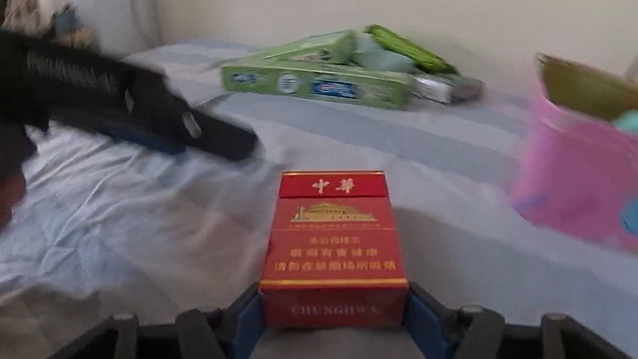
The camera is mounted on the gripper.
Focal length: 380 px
### Is the breadth of the red box smaller than 2 cm? Write 1 for yes and 0 for no.
0

### Estimate depth: the red box. Use cm. Round it.
about 12 cm

